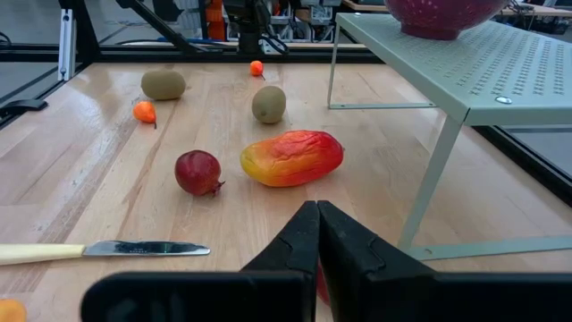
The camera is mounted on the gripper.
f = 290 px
Query: Robot hand: nearer to the knife or to the small orange fruit at pixel (144, 110)?
Result: knife
